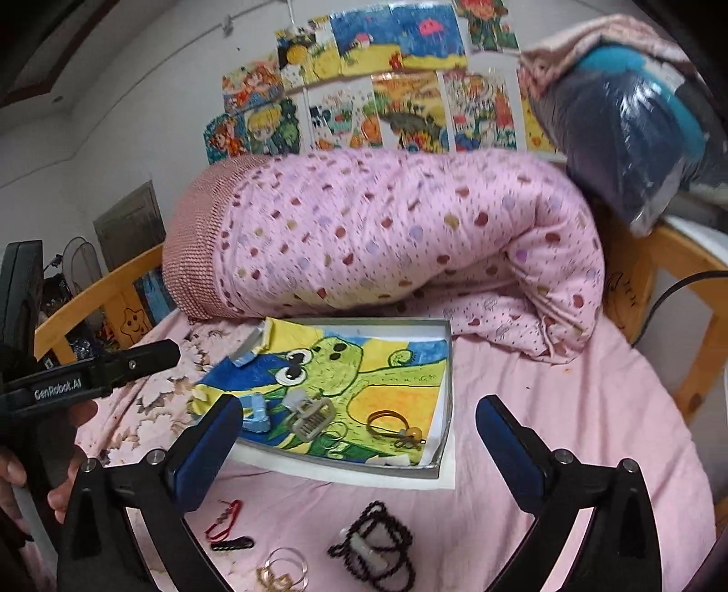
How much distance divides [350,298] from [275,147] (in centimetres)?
95.3

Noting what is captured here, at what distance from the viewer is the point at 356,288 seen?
1.384ft

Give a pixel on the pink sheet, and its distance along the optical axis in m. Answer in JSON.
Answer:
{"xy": [546, 410], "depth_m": 0.272}

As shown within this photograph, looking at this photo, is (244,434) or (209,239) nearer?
(244,434)

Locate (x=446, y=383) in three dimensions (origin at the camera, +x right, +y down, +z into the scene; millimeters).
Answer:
(117, 89, 355)

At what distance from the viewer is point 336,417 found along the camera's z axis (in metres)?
0.350

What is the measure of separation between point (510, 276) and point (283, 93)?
1.134 metres

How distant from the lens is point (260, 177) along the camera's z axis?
55.9cm

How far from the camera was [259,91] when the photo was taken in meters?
0.861

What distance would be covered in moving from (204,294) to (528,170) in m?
0.651

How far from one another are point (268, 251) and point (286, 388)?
0.241m

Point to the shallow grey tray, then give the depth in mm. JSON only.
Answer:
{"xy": [448, 364], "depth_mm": 365}

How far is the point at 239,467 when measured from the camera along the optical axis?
11.74 inches

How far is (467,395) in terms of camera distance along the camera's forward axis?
0.339 m

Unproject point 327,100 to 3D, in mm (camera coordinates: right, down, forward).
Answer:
(-127, -867, 868)

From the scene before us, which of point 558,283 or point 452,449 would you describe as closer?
point 452,449

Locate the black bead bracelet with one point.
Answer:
(377,547)

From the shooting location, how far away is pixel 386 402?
0.356m

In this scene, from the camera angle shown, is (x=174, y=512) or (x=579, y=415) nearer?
(x=174, y=512)

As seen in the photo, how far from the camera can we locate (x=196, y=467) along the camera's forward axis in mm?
66
